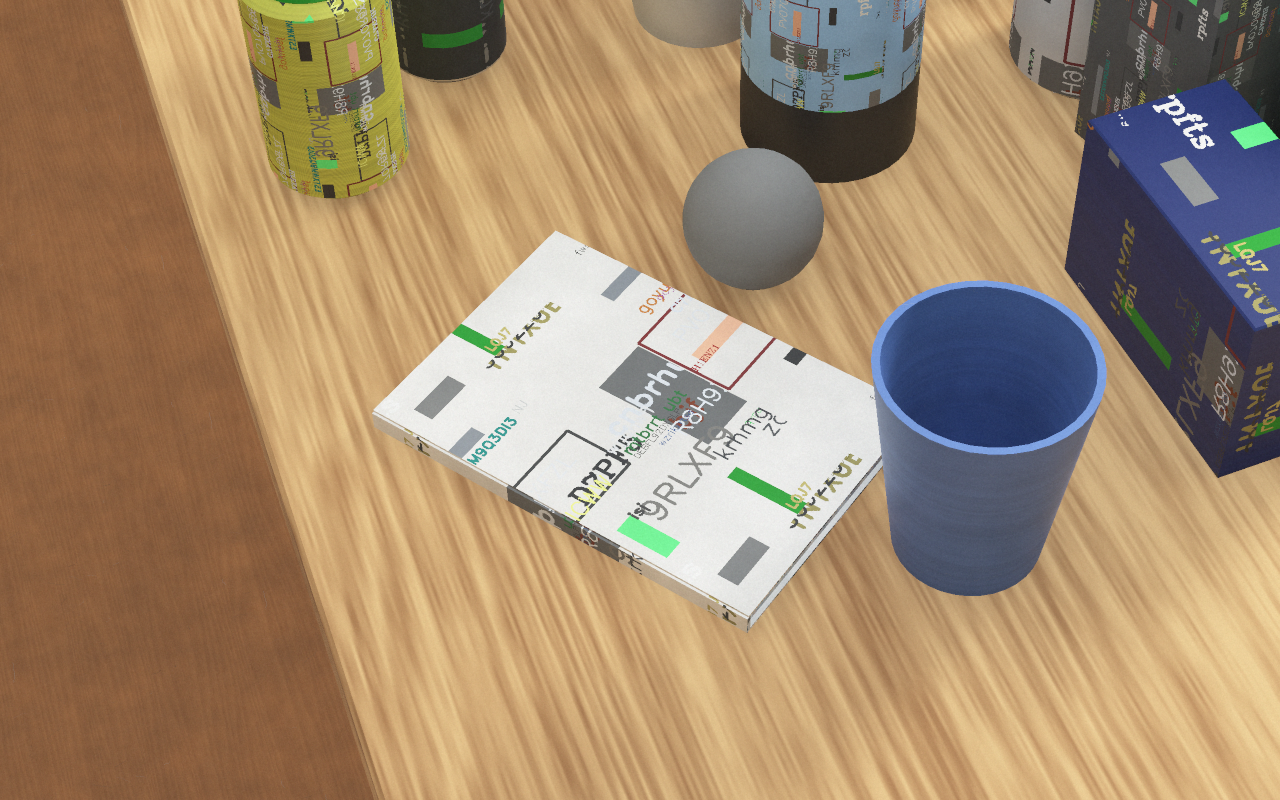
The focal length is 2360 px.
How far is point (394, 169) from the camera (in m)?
0.998
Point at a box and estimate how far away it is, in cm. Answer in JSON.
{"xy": [1189, 262], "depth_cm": 85.7}
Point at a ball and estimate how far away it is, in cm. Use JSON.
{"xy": [753, 219], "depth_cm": 91.7}
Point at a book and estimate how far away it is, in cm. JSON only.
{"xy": [645, 426], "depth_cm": 90.0}
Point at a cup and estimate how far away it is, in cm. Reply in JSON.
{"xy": [982, 396], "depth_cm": 86.0}
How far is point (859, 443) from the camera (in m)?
0.892
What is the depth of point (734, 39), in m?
1.060
